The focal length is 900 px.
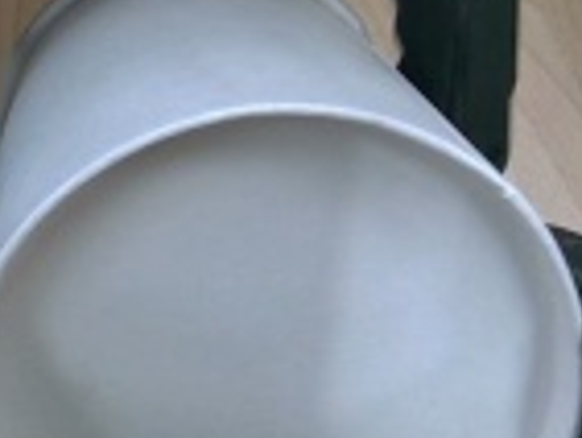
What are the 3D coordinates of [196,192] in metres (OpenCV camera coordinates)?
(-0.008, -0.002, 0.071)

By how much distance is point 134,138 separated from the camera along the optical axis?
0.222ft

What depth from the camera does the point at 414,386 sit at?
7.9 cm

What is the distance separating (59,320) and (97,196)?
0.011 m

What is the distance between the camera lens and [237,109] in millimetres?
68

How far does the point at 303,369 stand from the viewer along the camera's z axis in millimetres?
77

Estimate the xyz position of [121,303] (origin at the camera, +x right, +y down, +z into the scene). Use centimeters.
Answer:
(-1.4, 0.7, 7.3)

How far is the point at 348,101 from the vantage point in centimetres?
7.1

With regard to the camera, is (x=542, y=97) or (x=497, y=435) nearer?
(x=497, y=435)

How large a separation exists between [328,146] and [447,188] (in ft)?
0.035

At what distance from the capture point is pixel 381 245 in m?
0.075

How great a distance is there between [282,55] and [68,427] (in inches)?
1.47

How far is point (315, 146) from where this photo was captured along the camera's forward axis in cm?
7.1

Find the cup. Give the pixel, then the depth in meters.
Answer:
(278, 423), 0.078 meters

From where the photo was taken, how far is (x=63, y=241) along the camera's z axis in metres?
0.070

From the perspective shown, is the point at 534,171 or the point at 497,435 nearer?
the point at 497,435

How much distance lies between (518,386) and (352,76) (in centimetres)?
3.0
